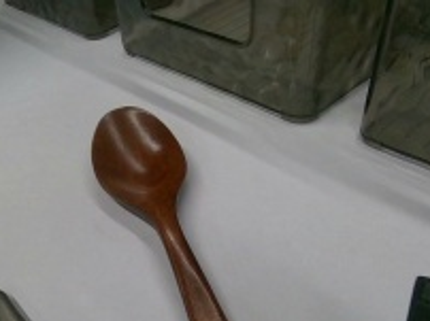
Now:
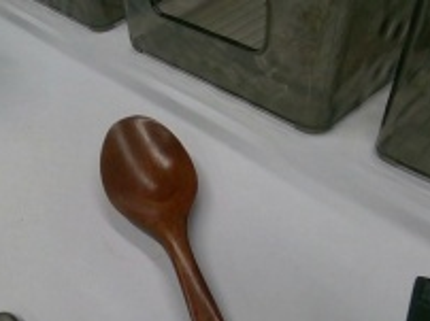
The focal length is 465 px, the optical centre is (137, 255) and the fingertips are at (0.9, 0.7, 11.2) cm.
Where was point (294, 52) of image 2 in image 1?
[279, 45]
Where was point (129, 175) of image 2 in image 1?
[120, 161]
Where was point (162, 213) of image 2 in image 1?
[152, 194]
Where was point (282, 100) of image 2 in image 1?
[269, 93]
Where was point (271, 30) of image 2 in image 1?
[255, 24]
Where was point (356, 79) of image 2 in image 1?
[338, 71]
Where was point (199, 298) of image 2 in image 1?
[187, 270]
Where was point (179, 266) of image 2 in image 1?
[168, 242]
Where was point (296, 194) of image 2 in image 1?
[284, 177]
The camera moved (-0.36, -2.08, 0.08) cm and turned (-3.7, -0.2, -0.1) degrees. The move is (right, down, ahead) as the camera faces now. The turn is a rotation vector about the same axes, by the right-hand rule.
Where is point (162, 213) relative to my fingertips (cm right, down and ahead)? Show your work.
Match in image 1: (152, 194)
Lens distortion: small
With the camera's turn undone = (152, 194) rotated by (3.7, 0.2, 0.1) degrees = (154, 163)
Disparity in y = 163 - 213 = -50 px
Pixels from centre = 163 - 255 = -92 px
Depth = (focal length * move down - pixels from centre * move ahead) / disparity = (465 * (-2.08) - (-92) * 0.08) / (-50) = (-967.2 - (-7.36)) / (-50) = -959.84 / (-50) = 19.2 cm
Right of the camera = (x - centre x) * depth / focal length = (162 - 137) * 19.2 / 465 = 1.0 cm
Down from the camera = (y - centre y) * depth / focal length = (213 - 255) * 19.2 / 465 = -1.7 cm
From the fingertips = (right, down, depth) - fingertips = (1.0, -1.7, 19.2) - (0.9, 0.7, 11.2) = (0.1, -2.4, 8.0) cm
Is that point where the fingertips would close? no
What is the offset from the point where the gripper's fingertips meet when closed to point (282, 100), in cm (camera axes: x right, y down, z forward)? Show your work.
Match in image 1: (269, 93)
Lens distortion: small
With the camera's turn undone = (269, 93) rotated by (3.7, 0.2, 0.1) degrees = (274, 59)
Disparity in y = 59 - 100 = -41 px
Pixels from centre = 59 - 255 = -196 px
Depth = (focal length * move down - pixels from centre * move ahead) / disparity = (465 * (-2.08) - (-196) * 0.08) / (-41) = (-967.2 - (-15.68)) / (-41) = -951.52 / (-41) = 23.2 cm
Right of the camera = (x - centre x) * depth / focal length = (282 - 137) * 23.2 / 465 = 7.2 cm
Down from the camera = (y - centre y) * depth / focal length = (100 - 255) * 23.2 / 465 = -7.7 cm
From the fingertips = (right, down, depth) - fingertips = (7.2, -7.7, 23.2) - (0.9, 0.7, 11.2) = (6.3, -8.4, 12.0) cm
Is that point where the fingertips would close? no
